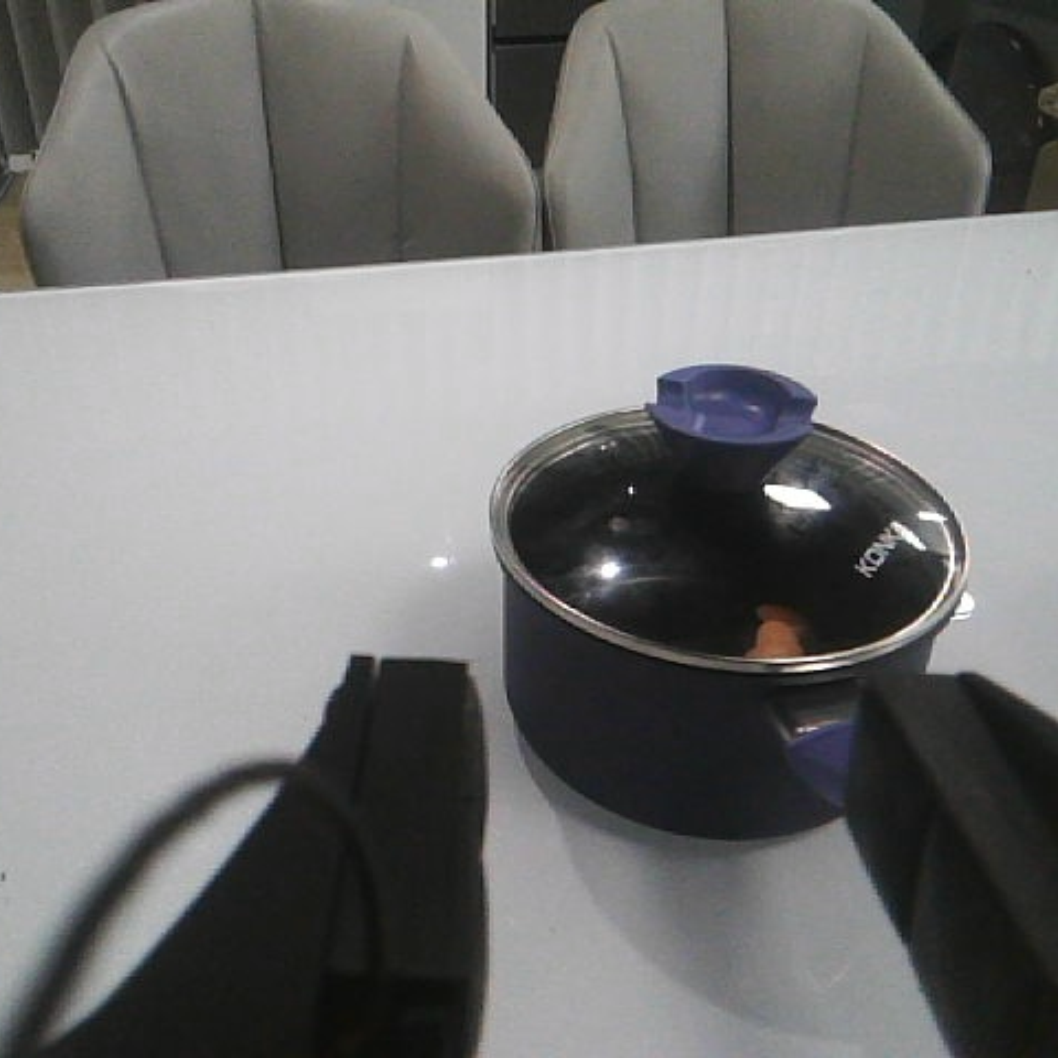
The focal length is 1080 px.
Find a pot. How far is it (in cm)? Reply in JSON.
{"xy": [655, 682], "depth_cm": 33.7}
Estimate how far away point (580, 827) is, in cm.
39.0
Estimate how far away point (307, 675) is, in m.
0.46
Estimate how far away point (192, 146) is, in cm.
108.0
